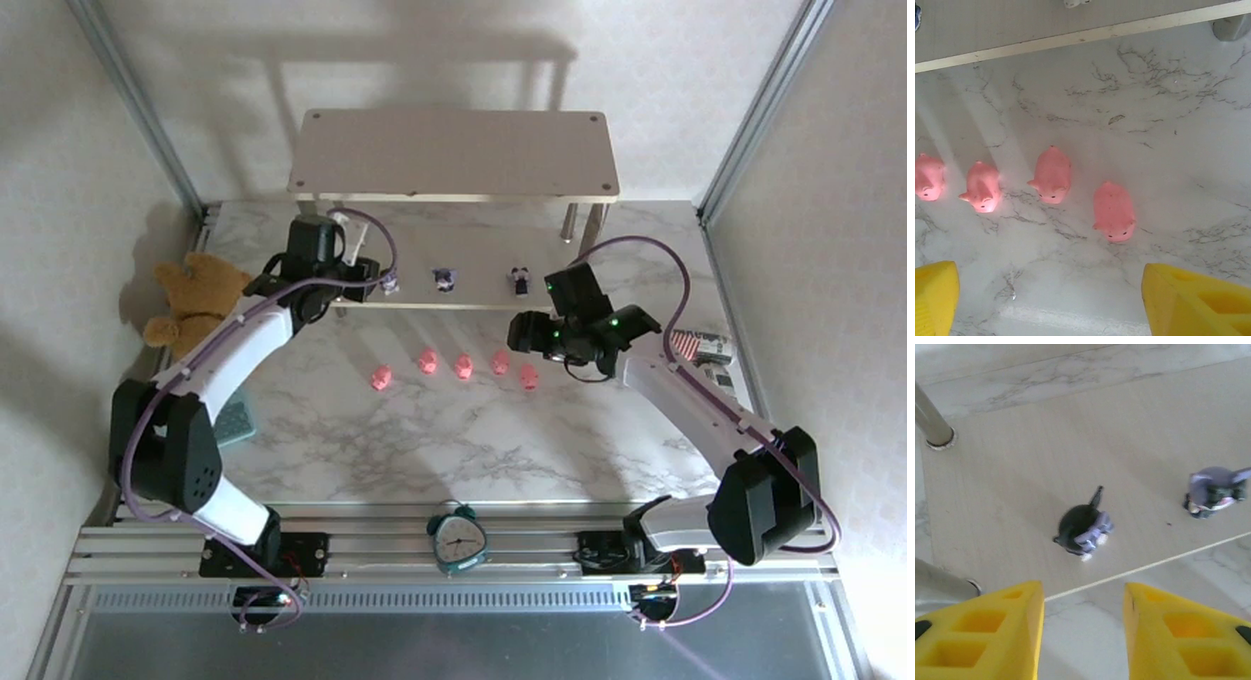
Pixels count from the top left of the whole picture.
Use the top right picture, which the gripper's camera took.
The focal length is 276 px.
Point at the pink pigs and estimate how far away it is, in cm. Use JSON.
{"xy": [1052, 174], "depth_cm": 22.7}
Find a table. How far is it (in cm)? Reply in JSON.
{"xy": [1189, 140], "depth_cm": 21.6}
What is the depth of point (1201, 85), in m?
0.214
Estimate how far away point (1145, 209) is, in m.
0.225
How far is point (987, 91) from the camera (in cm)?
28.0
